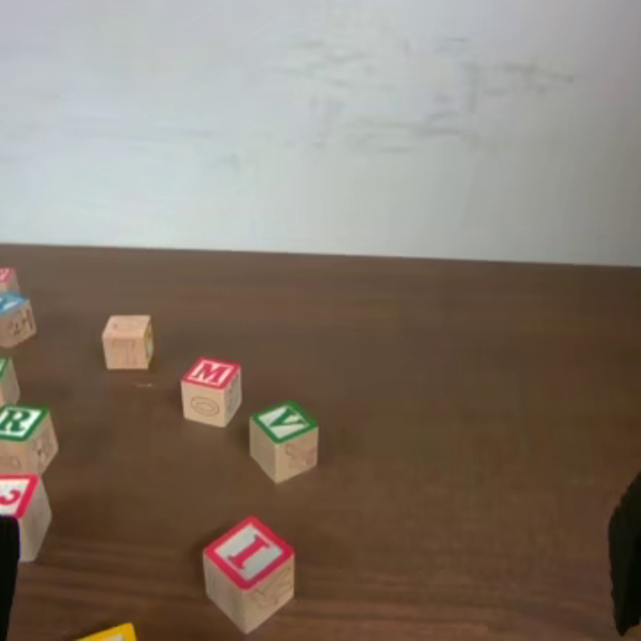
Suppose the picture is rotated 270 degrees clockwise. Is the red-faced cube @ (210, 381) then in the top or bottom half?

bottom

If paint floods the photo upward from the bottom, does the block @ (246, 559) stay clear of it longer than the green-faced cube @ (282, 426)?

no

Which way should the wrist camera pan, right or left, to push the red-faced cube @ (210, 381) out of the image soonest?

right

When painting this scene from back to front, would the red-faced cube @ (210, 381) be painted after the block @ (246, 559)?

no

